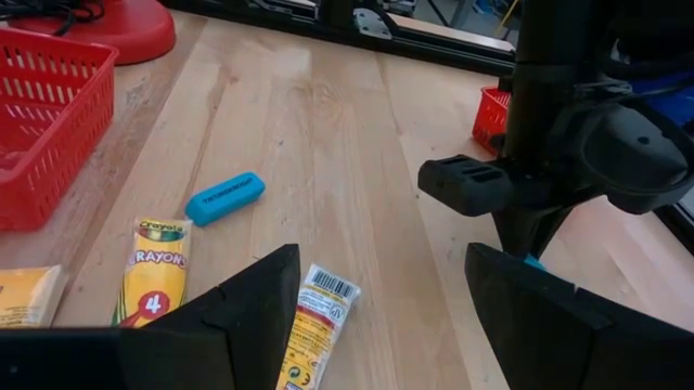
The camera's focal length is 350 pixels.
For it to be horizontally centred in the picture, the yellow crayon packet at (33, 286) would have to travel to the right.
The light-blue eraser is placed, relative to the yellow crayon packet, to the right in this shot.
The way the yellow crayon packet must go, vertically in the frame, to land at the light-blue eraser is up.
the depth move for the light-blue eraser to reach the yellow crayon packet, relative to the camera, is closer
